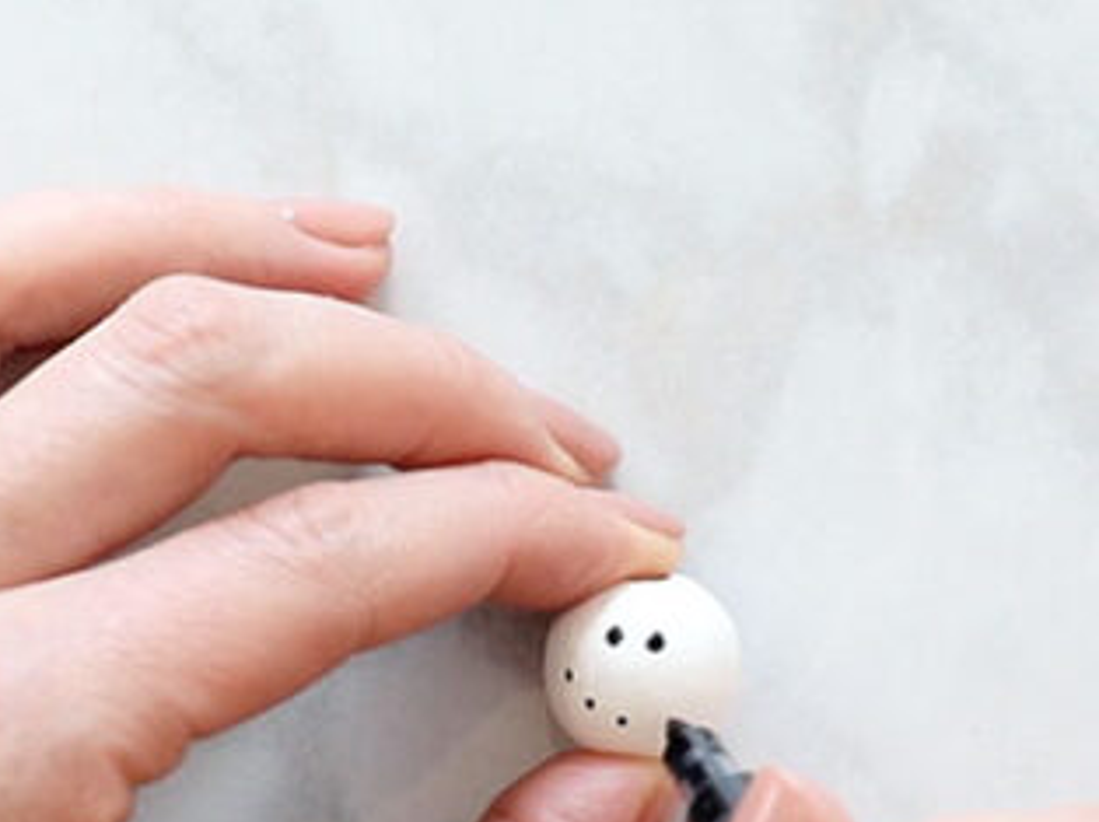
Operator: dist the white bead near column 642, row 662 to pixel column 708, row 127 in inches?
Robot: 2.3
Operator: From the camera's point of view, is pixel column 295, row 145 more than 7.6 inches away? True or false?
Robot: true
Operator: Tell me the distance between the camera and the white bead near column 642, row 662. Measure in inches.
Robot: 13.8
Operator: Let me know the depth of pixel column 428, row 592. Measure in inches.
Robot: 13.6
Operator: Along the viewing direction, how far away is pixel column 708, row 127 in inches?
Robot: 14.7
